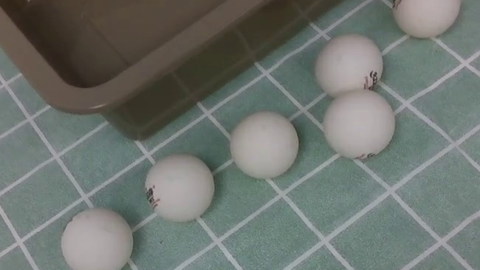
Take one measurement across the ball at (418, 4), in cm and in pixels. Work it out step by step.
True size: about 4.0 cm
Edge pixels: (393, 4), (460, 4)
Size in pixels = 460 - 393 = 67 px
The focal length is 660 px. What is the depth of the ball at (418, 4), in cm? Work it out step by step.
Depth = focal length * true size / size in pixels = 660 * 4.0 / 67 = 39.4 cm
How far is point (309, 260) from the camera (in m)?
0.372
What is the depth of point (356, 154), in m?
0.383
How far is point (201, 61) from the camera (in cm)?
38.7
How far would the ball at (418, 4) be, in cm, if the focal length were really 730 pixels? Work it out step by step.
Depth = focal length * true size / size in pixels = 730 * 4.0 / 67 = 43.6 cm
